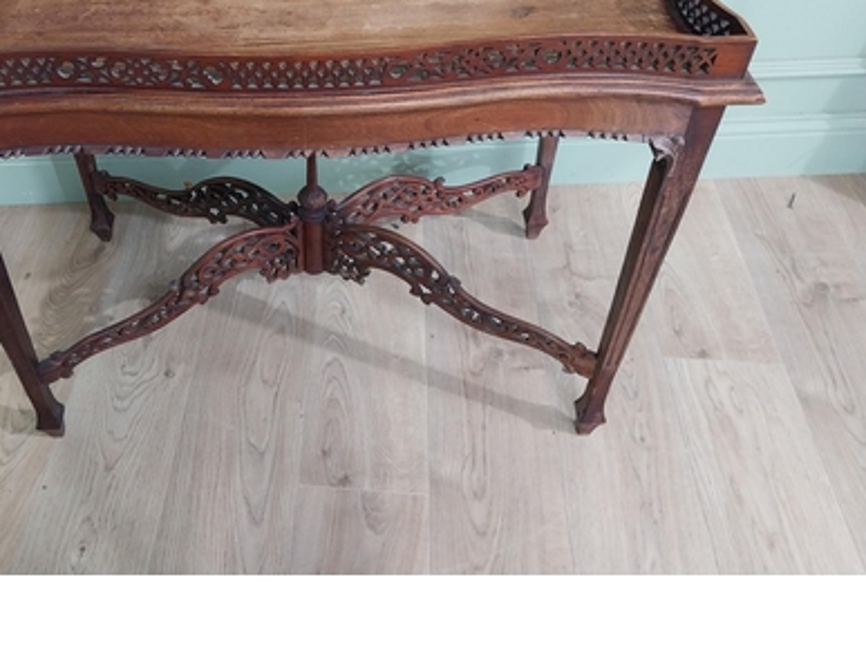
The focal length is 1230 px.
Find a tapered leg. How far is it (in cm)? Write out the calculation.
Location: (647, 251)
Endpoints: (580, 430), (701, 110)
Apparent size = √((701 − 580)² + (430 − 110)²) = 342 px
Physical size ≈ 36.4 cm
Depth = focal length × physical size ÷ apparent size = 1230 × 36.4 ÷ 342 = 130.9 cm
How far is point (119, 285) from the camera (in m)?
1.78
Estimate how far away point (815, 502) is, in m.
1.47
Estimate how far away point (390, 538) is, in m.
1.45
